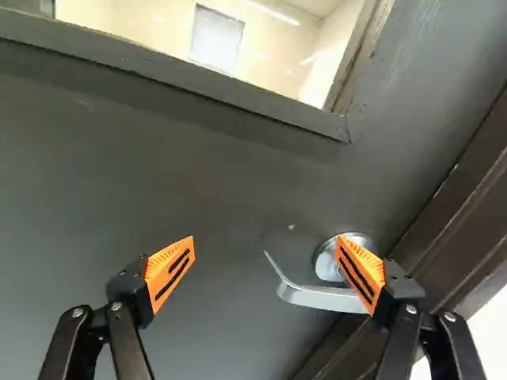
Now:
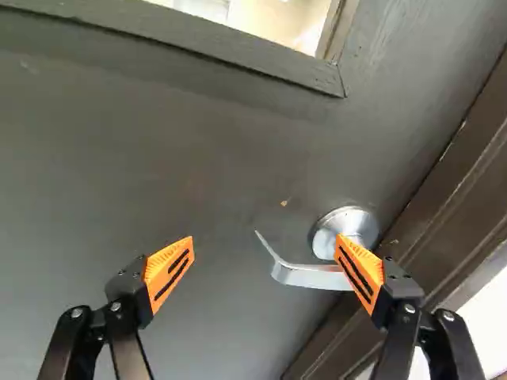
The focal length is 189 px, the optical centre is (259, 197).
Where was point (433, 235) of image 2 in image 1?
[426, 265]
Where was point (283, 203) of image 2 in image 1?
[290, 228]
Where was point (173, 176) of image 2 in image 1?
[196, 200]
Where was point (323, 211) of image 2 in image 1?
[326, 236]
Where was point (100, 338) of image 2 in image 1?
on the gripper
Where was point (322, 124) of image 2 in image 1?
[329, 163]
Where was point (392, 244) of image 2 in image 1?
hidden
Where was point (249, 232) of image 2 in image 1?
[258, 251]
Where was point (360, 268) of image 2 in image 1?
on the gripper
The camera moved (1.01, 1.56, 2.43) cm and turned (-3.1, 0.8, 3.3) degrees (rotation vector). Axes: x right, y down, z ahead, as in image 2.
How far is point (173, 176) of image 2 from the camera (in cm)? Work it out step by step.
In image 1: (196, 200)
Lens distortion: small
Corrected for the turn = (196, 200) rotated by (3.1, -0.8, -3.3) degrees = (193, 193)
Parallax in x = 193 - 173 = 20 px
Pixels from centre = 193 - 259 = -66 px
Depth = (focal length · move right - pixels from centre · move ahead) / parallax = (189 · 1.01 - (-66) · 2.43) / 20 = (190.89 - (-160.38)) / 20 = 351.27 / 20 = 17.6 cm
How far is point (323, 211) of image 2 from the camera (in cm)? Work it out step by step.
In image 1: (326, 236)
Lens distortion: small
Corrected for the turn = (326, 236) rotated by (3.1, -0.8, -3.3) degrees = (324, 222)
Parallax in y = 222 - 211 = 11 px
Pixels from centre = 222 - 197 = 25 px
Depth = (focal length · move down - pixels from centre · move ahead) / parallax = (189 · 1.56 - 25 · 2.43) / 11 = (294.84 - 60.75) / 11 = 234.09 / 11 = 21.3 cm
